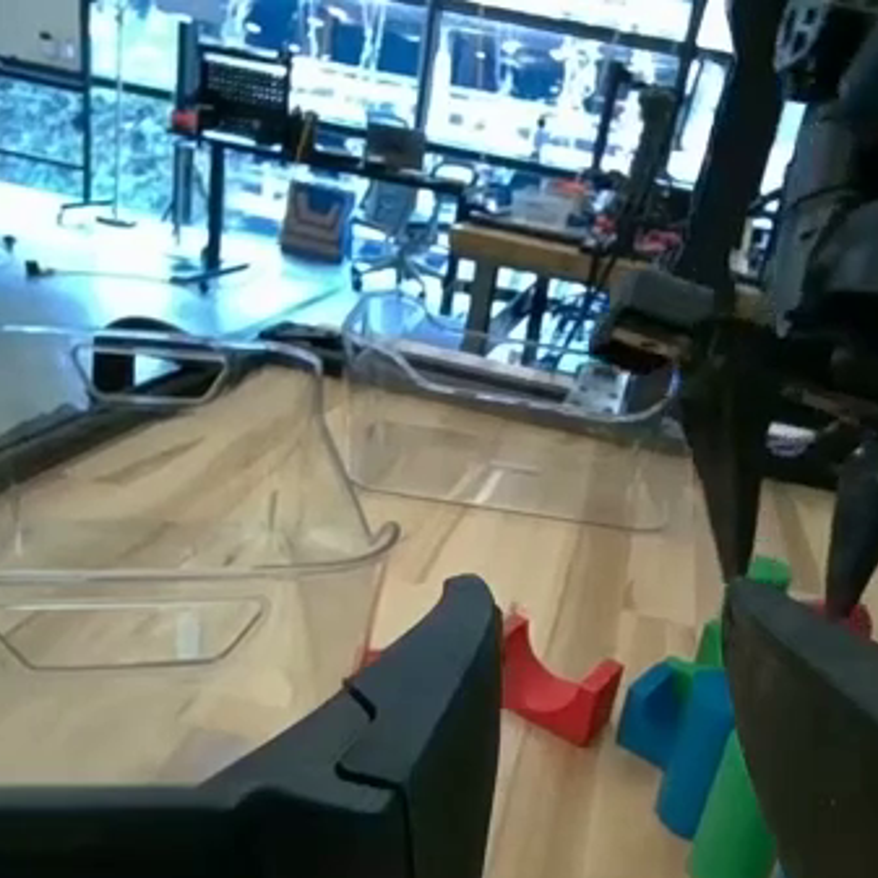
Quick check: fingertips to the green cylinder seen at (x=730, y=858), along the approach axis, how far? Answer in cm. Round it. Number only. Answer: 12
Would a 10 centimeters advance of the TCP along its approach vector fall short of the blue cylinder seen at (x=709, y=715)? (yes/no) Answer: Yes.
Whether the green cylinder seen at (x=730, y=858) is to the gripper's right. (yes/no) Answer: Yes.
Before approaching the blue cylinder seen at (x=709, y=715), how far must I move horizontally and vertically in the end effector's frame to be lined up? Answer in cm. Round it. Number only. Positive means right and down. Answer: (+5, +13)
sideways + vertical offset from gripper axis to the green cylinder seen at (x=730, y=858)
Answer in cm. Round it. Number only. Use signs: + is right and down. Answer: (+5, +16)
